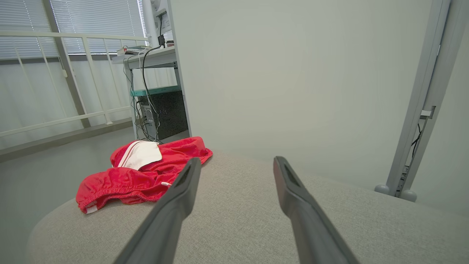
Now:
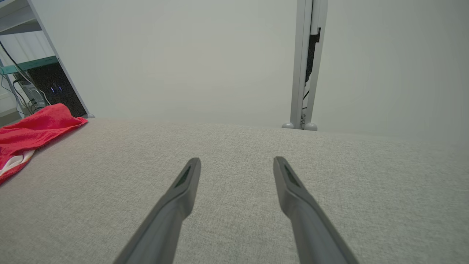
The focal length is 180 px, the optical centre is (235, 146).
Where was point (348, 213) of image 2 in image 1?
out of view
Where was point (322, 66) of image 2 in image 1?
[434, 139]
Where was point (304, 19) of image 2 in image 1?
[420, 96]
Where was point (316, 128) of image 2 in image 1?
[414, 198]
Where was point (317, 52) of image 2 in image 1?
[430, 126]
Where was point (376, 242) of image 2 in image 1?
out of view
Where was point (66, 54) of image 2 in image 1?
[190, 93]
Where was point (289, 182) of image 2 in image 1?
on the gripper
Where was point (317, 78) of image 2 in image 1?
[426, 149]
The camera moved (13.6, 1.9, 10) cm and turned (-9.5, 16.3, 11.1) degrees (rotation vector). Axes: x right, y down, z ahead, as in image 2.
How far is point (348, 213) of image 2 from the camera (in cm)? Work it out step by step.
Match in image 1: out of view, so can't triangulate
Depth by eye ≈ 15.7 cm
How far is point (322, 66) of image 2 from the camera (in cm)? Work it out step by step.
Match in image 1: (434, 139)
Lens distortion: too large to triangulate
Depth by eye ≈ 48.2 cm
